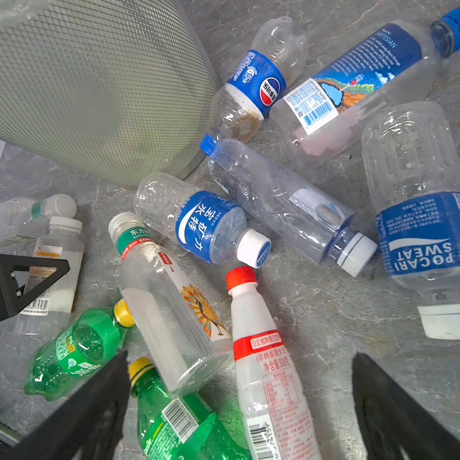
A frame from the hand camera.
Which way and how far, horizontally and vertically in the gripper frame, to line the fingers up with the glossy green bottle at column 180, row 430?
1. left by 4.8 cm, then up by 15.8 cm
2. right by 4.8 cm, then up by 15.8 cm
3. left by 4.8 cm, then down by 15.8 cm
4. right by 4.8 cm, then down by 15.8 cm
3. left by 4.8 cm, then down by 15.8 cm
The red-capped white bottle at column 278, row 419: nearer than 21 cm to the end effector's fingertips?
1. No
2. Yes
2. Yes
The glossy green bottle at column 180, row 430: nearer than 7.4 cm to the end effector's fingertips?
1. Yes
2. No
2. No
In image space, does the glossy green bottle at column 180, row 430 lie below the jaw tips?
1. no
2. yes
2. yes
